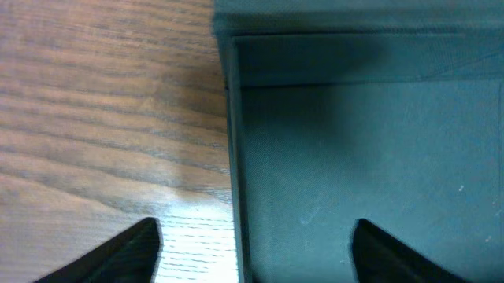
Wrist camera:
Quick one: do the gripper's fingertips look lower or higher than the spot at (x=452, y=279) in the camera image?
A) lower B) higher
B
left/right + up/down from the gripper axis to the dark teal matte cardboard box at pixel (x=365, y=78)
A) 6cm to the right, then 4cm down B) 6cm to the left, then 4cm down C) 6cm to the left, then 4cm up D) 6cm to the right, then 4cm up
D
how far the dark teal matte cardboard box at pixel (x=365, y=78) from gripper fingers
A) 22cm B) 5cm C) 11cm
C
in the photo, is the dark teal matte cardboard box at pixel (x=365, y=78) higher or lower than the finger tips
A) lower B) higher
B
